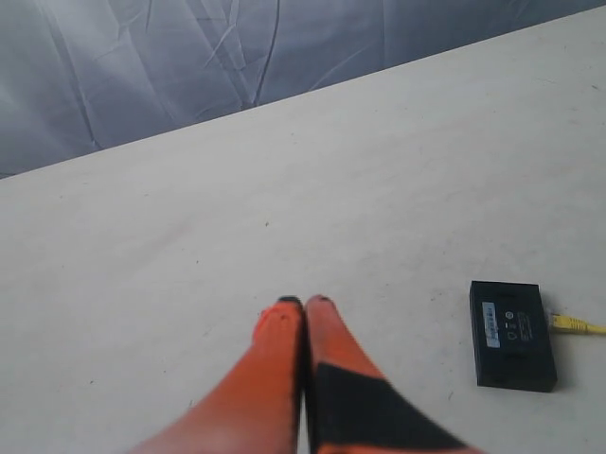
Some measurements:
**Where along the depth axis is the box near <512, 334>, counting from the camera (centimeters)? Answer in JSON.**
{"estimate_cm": 36.5}

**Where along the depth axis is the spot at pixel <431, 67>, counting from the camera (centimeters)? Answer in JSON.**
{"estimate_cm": 69.7}

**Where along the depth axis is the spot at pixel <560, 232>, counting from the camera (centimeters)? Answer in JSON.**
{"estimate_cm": 45.5}

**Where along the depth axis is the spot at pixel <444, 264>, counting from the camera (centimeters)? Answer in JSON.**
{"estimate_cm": 44.7}

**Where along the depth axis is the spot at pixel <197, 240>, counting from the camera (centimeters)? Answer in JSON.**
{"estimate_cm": 51.4}

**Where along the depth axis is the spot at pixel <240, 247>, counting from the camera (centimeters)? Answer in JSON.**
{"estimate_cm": 49.8}

